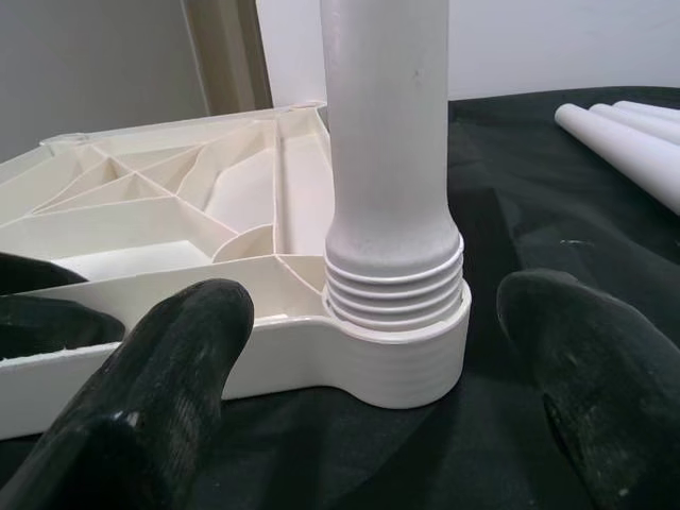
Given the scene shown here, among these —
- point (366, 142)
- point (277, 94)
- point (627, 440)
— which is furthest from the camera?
point (277, 94)

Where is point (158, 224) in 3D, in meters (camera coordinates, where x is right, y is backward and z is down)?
(-0.112, -0.268, -0.015)

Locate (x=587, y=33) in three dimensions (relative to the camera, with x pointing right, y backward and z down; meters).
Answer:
(0.285, -0.492, -0.249)

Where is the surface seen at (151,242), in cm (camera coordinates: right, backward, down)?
(-11.8, -27.0, -0.4)

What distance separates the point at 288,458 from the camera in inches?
5.35

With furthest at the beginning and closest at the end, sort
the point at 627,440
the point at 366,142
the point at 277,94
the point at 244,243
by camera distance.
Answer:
the point at 277,94, the point at 244,243, the point at 366,142, the point at 627,440

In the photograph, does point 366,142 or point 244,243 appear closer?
point 366,142

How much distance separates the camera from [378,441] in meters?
0.138

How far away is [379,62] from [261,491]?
12.4cm

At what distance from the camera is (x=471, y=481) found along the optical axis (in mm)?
121

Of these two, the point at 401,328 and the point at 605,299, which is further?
the point at 401,328

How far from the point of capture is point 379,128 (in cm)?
11.3

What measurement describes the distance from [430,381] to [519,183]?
23.7cm

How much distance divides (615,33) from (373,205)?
1.738 feet

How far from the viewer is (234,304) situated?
0.289 feet

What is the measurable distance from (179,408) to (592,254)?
23.1cm

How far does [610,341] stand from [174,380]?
0.066 meters

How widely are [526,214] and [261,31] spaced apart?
0.415 m

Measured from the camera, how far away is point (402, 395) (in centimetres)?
14.3

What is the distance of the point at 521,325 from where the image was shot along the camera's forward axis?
9.0cm

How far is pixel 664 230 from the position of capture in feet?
0.816

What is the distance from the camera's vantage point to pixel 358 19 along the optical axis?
0.343 ft
